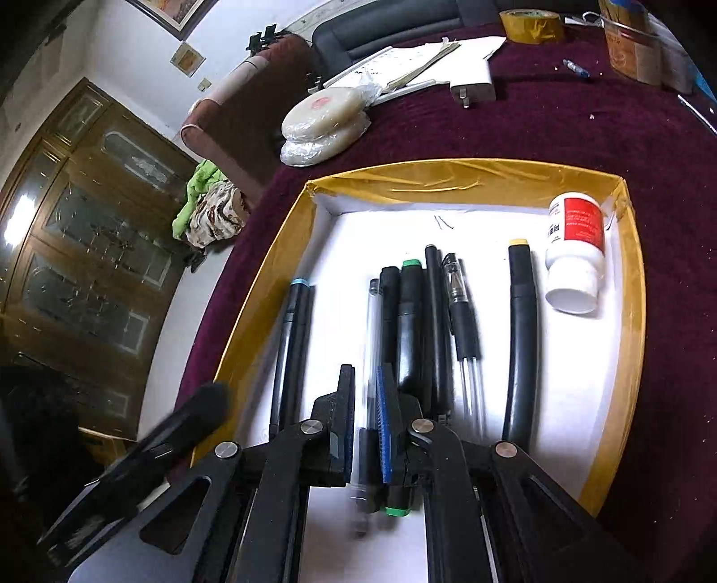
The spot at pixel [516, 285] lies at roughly 4.8 inches from the camera.
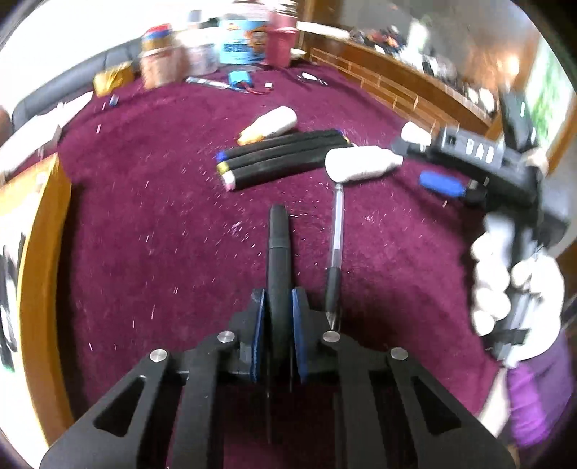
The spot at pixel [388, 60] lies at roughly 24.8 inches from the camera.
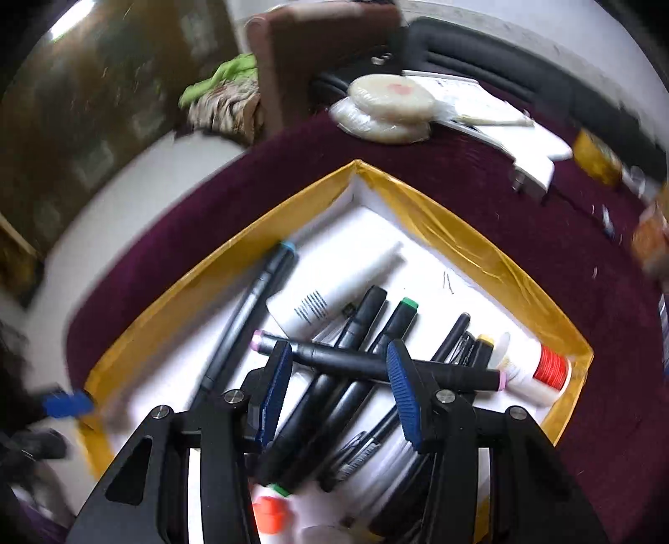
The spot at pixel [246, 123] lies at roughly 47.5 inches from the camera.
